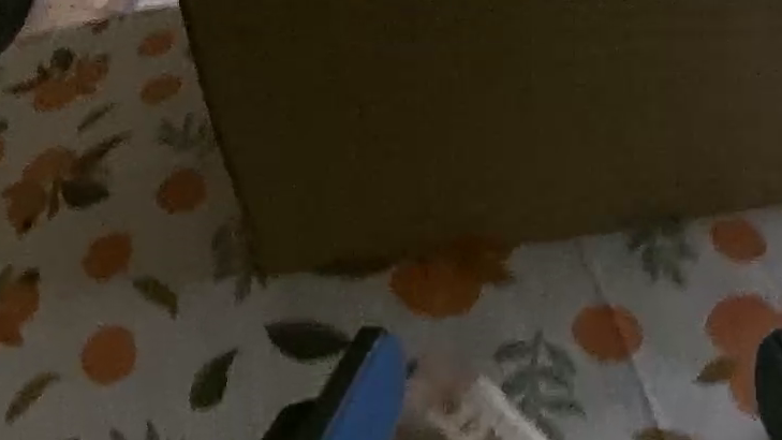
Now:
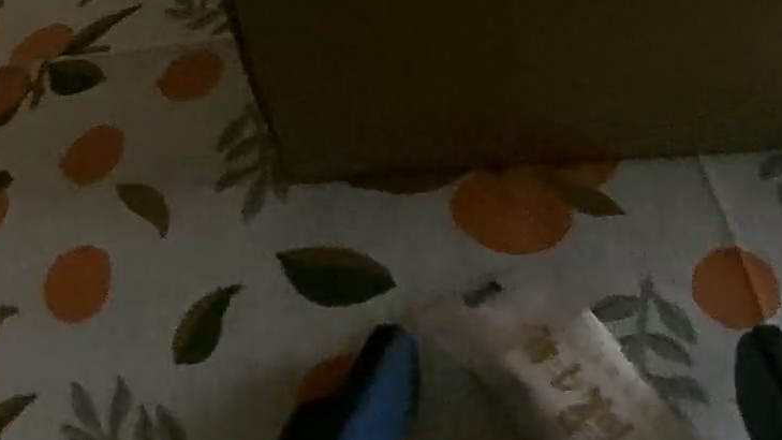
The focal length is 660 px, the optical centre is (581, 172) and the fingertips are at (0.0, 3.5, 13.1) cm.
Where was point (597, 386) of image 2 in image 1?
[492, 428]
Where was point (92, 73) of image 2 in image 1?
[99, 190]
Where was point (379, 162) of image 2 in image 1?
[338, 254]
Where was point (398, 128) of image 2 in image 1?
[348, 230]
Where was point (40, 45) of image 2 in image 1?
[48, 165]
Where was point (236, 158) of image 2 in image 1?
[227, 256]
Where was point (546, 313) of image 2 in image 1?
[451, 382]
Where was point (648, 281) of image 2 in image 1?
[538, 331]
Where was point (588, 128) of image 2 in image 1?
[499, 214]
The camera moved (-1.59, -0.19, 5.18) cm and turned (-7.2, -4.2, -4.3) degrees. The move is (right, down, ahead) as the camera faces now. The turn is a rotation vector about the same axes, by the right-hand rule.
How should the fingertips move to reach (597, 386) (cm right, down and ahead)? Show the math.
In image 1: (492, 428)
Lens distortion: too large to triangulate
Depth ≈ 12.7 cm
Right of the camera ≈ 0.3 cm
Down from the camera ≈ 4.3 cm
From the fingertips = (right, down, depth) − fingertips = (0.3, 4.3, 12.7) − (0.0, 3.5, 13.1) = (0.3, 0.8, -0.4) cm
Between the fingers? yes
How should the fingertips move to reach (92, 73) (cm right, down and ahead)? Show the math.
In image 1: (99, 190)
Lens distortion: too large to triangulate
Depth ≈ 16.3 cm
Right of the camera ≈ -15.3 cm
Down from the camera ≈ -3.1 cm
From the fingertips = (right, down, depth) − fingertips = (-15.3, -3.1, 16.3) − (0.0, 3.5, 13.1) = (-15.3, -6.6, 3.2) cm
Between the fingers? no
